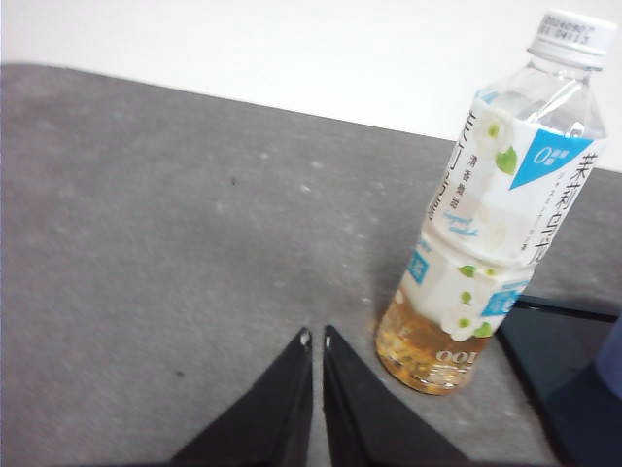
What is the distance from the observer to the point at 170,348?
26.6 cm

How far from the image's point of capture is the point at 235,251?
0.361 meters

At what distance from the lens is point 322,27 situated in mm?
646

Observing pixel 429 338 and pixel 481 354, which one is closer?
pixel 429 338

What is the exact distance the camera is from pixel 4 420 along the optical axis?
0.210 metres

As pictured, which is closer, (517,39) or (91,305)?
(91,305)

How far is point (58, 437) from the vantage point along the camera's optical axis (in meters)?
0.209

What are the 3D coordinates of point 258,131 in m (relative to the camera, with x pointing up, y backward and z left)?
(0.139, -0.601, 0.082)

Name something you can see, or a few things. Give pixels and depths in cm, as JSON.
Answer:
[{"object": "pale bottle", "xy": [489, 214], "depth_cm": 20.8}]

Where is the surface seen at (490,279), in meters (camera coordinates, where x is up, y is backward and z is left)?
(-0.023, -0.219, -0.085)

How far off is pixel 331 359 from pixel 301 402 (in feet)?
0.037

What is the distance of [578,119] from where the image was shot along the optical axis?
0.184 meters

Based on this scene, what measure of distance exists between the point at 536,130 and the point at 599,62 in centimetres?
3.9

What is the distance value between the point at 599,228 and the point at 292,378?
1.963 ft

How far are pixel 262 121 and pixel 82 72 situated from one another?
281mm

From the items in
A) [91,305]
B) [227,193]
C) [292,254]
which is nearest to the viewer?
[91,305]

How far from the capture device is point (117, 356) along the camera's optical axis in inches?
10.01

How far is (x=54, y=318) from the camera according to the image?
0.877 ft
